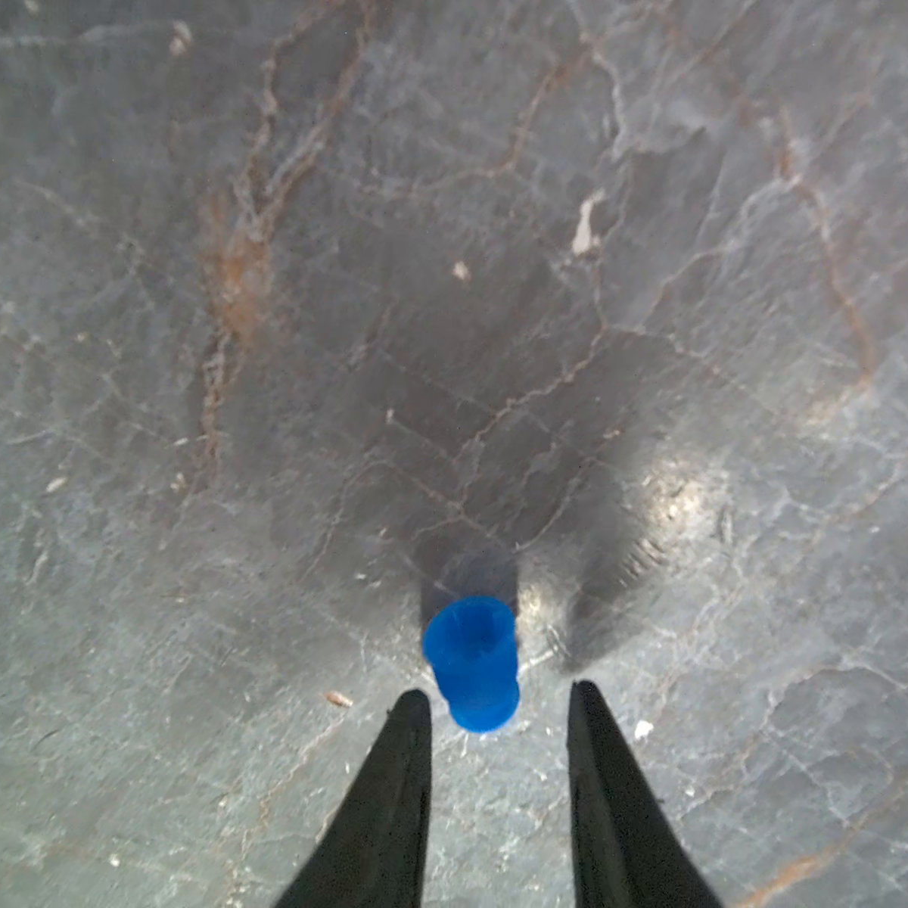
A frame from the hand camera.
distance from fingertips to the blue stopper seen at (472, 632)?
1.8 cm

